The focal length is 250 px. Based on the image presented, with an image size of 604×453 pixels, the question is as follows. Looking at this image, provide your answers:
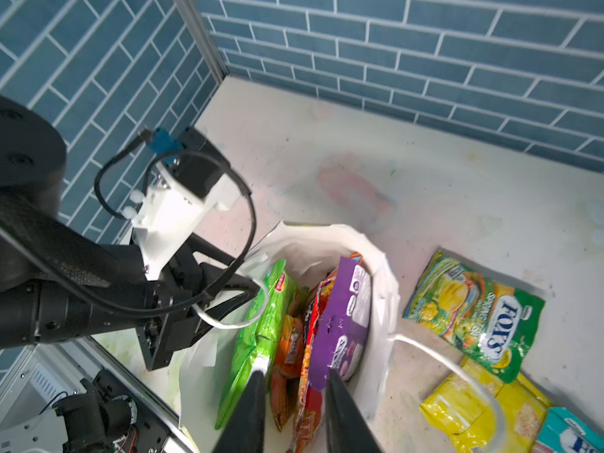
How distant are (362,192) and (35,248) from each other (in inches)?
20.38

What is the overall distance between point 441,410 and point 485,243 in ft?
0.911

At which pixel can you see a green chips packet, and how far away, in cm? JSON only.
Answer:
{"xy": [259, 326], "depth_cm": 29.1}

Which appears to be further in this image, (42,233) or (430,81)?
(430,81)

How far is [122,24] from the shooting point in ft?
1.660

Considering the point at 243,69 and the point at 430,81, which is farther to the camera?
the point at 243,69

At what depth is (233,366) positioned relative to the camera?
0.301 meters

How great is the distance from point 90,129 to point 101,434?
0.527 metres

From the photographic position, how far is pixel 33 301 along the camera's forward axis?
0.150 m

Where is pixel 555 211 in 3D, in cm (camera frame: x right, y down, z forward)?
(45.4, -2.5, 48.4)

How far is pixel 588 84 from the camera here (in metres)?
0.395

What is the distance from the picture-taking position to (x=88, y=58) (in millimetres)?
474

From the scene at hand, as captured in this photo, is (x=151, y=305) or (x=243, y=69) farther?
(x=243, y=69)

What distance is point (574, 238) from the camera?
0.463 m

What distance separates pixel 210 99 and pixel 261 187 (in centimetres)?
38.0

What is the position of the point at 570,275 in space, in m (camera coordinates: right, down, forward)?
(0.443, 0.075, 0.444)

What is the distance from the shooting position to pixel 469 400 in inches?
14.87

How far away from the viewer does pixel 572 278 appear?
44.2 centimetres
